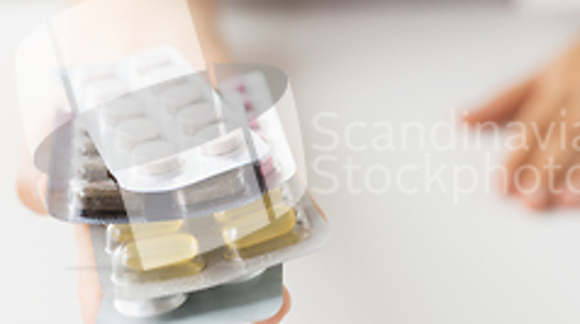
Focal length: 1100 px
Measure the surface at [476, 244] to the yellow capsule @ [159, 252], straight line. [inches] Answer in JSON.
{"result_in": 6.3}

Which is the more faraway one, the surface at [357, 169] or the yellow capsule @ [159, 252]? Answer in JSON.
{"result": "surface at [357, 169]"}

does the camera sit more than 20 inches from the surface at [452, 254]
Answer in JSON.
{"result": false}

what depth is the surface at [476, 244] at
[inches] Answer in JSON.
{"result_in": 17.2}

the depth at the surface at [147, 222]? [inches] Answer in JSON.
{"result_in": 12.9}

